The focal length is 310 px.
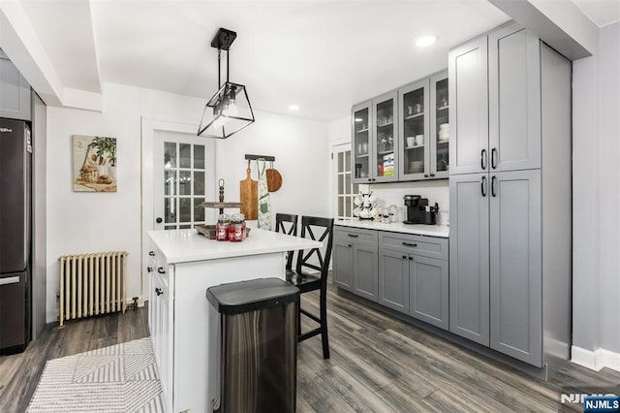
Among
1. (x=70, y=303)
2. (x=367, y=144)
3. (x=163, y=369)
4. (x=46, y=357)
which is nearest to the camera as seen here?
(x=163, y=369)

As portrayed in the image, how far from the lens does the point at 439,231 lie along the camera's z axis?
2.76 meters

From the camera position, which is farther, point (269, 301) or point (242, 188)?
point (242, 188)

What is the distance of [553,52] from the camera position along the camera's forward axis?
2.14 metres

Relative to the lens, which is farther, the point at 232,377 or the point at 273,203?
the point at 273,203

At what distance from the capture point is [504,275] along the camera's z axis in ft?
7.27

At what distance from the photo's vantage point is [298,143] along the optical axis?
15.6 feet

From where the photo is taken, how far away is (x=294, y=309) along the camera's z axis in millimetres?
1588

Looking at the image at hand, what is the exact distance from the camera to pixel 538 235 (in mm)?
2039

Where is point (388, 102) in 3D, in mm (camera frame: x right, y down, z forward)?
(902, -1189, 3559)

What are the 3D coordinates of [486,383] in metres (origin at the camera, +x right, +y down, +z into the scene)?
(1.15, 1.15, 2.02)

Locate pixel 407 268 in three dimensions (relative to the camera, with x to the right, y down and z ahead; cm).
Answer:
(90, 57, 289)

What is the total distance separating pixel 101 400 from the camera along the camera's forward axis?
1873 mm

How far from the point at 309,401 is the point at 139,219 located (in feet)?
8.79

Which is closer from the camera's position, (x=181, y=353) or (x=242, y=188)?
(x=181, y=353)

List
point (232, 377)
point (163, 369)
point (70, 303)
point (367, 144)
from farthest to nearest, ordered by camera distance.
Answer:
1. point (367, 144)
2. point (70, 303)
3. point (163, 369)
4. point (232, 377)

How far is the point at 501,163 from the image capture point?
7.30 feet

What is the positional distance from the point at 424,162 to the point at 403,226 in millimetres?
678

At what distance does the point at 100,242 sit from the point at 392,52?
11.2 ft

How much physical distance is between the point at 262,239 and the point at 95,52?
1.85m

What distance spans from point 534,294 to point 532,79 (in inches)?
55.9

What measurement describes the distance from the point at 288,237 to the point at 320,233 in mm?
2711

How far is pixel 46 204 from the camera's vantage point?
302 cm
